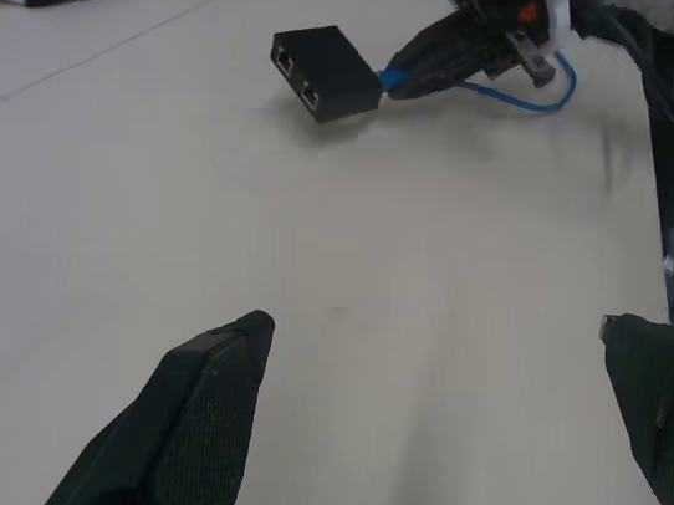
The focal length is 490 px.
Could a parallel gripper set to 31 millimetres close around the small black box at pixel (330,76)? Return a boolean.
False
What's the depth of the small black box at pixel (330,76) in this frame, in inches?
11.5 inches.
